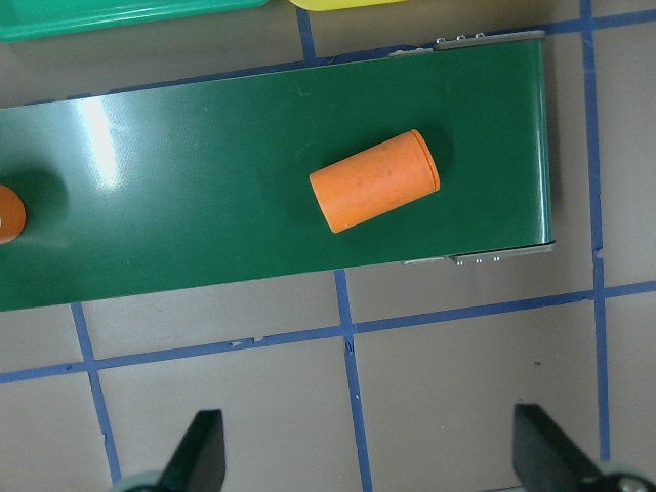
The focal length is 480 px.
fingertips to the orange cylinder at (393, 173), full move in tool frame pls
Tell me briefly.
Head 3.1 centimeters right, 8.8 centimeters up and 17.8 centimeters forward.
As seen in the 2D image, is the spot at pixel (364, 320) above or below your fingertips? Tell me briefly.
The spot at pixel (364, 320) appears above the fingertips in the 2D image.
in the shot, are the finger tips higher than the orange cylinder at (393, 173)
No.
